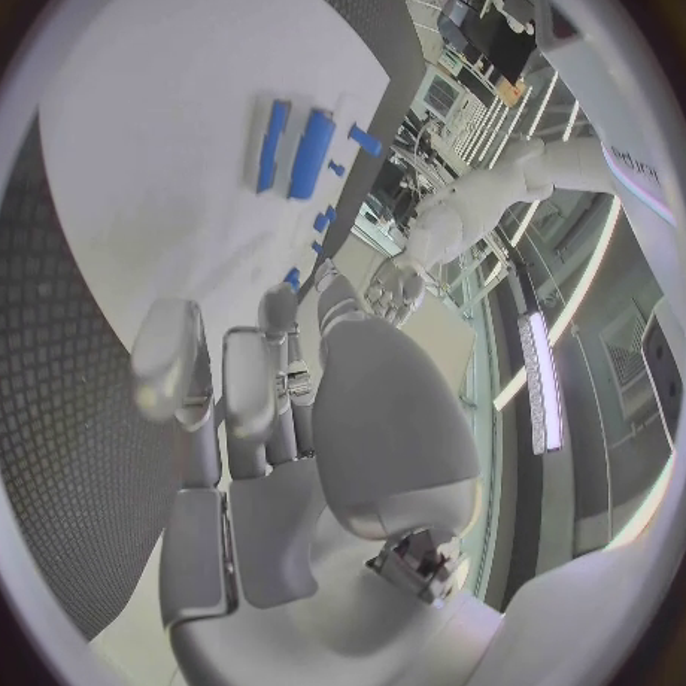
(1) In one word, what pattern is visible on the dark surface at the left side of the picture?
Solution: Grid
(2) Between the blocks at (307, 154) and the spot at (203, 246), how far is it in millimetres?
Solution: Around 98 mm.
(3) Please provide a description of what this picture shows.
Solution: A fisheye view from a robot's wrist shows its grey mechanical hand near a white surface holding several blue pieces, with another robotic arm and a room with bright strip lights in the background.
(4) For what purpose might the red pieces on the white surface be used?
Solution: The pieces on the white surface are blue rather than red, and their purpose is not evident.
